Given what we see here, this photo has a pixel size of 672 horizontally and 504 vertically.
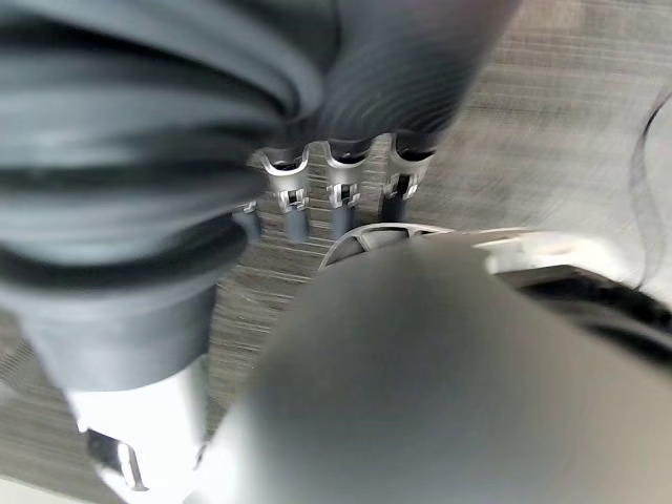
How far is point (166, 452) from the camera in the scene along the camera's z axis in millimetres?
74

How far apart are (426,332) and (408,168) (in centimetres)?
11.9

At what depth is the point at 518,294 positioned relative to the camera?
109 millimetres

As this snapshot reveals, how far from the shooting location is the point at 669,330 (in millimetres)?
99

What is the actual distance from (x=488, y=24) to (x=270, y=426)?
0.089 meters

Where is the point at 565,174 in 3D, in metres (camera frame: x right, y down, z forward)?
(0.414, -0.159, 0.562)

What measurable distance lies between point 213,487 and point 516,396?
6.7cm

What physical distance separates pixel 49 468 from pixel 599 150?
1326 millimetres

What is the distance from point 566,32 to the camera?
51.4 cm

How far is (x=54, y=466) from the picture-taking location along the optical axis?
0.803 m

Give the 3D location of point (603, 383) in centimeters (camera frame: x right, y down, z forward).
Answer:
(6.6, 2.7, 7.7)

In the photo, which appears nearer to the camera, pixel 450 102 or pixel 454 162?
pixel 450 102

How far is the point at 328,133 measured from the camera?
7.5 cm

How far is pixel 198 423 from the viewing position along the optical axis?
7.5cm

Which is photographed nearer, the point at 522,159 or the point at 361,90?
the point at 361,90

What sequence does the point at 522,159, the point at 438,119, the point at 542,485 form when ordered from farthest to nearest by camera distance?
the point at 522,159 > the point at 438,119 > the point at 542,485

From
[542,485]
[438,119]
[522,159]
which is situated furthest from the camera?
[522,159]

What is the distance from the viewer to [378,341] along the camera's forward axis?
74 mm

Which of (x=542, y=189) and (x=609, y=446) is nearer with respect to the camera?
(x=609, y=446)

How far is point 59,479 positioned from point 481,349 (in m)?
1.084

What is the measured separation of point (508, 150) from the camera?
22.22 inches

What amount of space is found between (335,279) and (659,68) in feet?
2.425

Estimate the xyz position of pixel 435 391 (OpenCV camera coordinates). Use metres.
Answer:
(0.022, 0.023, 0.063)
